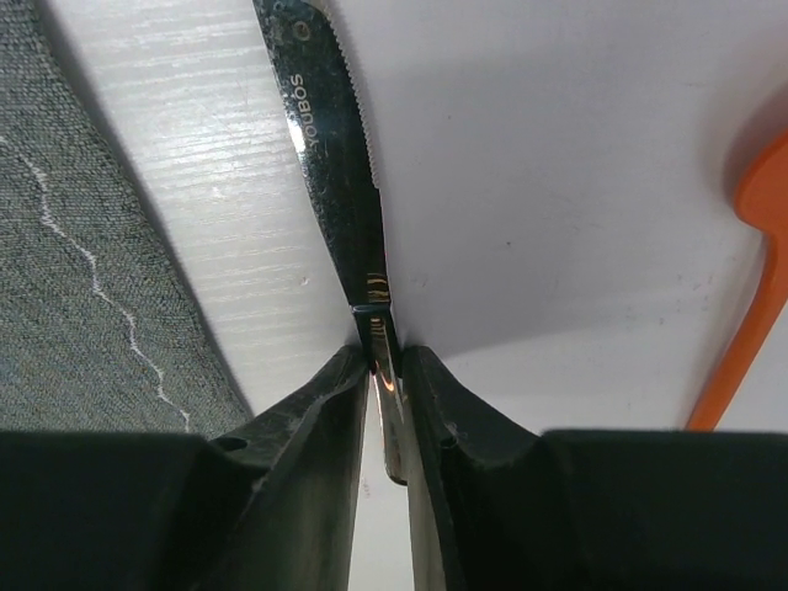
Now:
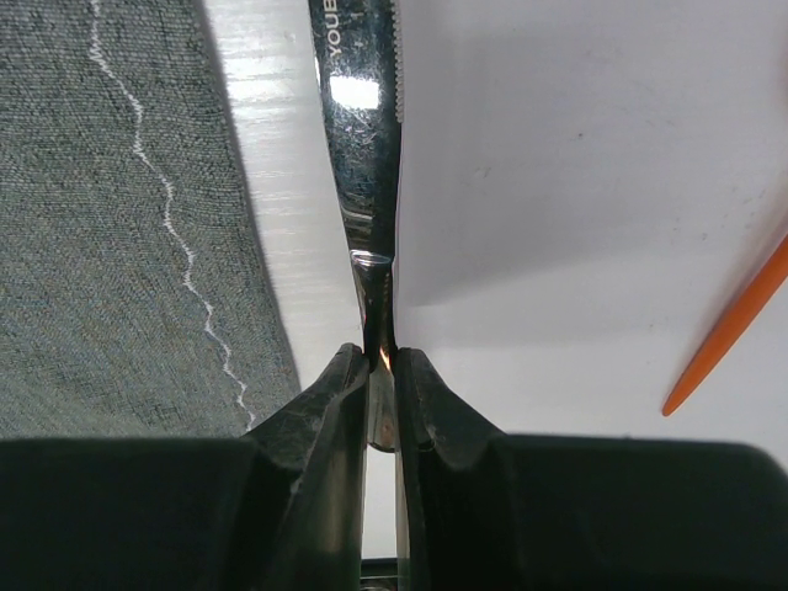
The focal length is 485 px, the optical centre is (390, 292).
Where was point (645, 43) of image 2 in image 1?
[551, 161]
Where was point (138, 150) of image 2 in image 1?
[99, 287]
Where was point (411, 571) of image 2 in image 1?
on the gripper
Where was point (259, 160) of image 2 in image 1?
[208, 287]
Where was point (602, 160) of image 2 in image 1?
[536, 262]
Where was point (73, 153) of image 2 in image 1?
[44, 293]
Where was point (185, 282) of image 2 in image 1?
[160, 391]
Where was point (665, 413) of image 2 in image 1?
hidden
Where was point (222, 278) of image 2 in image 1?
[192, 388]
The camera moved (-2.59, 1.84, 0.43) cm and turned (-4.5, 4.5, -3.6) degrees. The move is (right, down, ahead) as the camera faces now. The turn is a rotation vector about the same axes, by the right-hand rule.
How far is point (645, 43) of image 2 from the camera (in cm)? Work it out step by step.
Match in image 1: (551, 161)
Lens distortion: small
Without the rotation = (551, 161) rotated by (4.5, -4.5, 3.6) degrees = (522, 132)
Disparity in x = 522 - 645 = -123 px
Pixels from centre = 522 - 390 = 132 px
Depth = (focal length · move right - pixels from centre · move ahead) / disparity = (485 · (-2.59) - 132 · 0.43) / (-123) = (-1256.15 - 56.76) / (-123) = -1312.91 / (-123) = 10.7 cm
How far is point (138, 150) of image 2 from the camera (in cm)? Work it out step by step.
Match in image 1: (99, 287)
Lens distortion: small
Without the rotation = (99, 287) rotated by (4.5, -4.5, 3.6) degrees = (45, 227)
Disparity in x = 45 - 138 = -93 px
Pixels from centre = 45 - 390 = -345 px
Depth = (focal length · move right - pixels from centre · move ahead) / disparity = (485 · (-2.59) - (-345) · 0.43) / (-93) = (-1256.15 - (-148.35)) / (-93) = -1107.8 / (-93) = 11.9 cm
